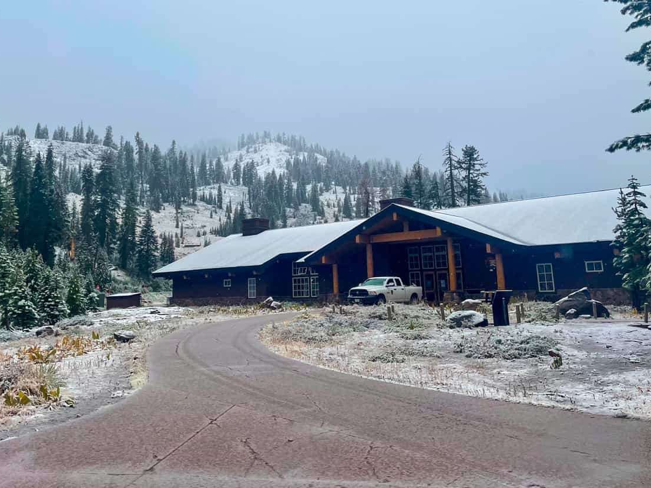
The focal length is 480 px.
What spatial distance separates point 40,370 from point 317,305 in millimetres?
22394

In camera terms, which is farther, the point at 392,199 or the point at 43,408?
the point at 392,199

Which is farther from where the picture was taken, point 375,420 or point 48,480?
point 375,420

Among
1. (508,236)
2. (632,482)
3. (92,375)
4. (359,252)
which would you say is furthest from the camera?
(359,252)

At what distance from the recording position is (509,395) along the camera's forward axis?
7588 mm

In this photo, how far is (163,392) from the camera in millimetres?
8409

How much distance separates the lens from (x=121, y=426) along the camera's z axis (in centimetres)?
647

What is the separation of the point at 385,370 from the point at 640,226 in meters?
11.0

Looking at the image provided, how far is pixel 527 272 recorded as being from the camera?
26.1 meters

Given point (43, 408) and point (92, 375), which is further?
point (92, 375)

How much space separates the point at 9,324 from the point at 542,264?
26.1 m

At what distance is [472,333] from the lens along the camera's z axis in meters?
14.1

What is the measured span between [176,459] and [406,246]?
2659 centimetres

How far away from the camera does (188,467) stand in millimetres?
4872

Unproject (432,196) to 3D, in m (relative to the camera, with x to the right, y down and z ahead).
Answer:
(14.07, -6.24, 63.36)

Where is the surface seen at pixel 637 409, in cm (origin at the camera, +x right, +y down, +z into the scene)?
(428, 226, 663)

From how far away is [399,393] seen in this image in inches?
307

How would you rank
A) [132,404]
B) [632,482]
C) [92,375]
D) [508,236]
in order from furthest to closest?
[508,236] → [92,375] → [132,404] → [632,482]

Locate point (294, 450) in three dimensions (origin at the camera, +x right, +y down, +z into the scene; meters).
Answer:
(-0.34, 2.26, 5.30)

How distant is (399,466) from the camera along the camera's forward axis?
15.6 feet

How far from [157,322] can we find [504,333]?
16.2m

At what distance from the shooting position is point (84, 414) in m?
7.16

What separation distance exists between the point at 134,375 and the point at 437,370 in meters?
6.25
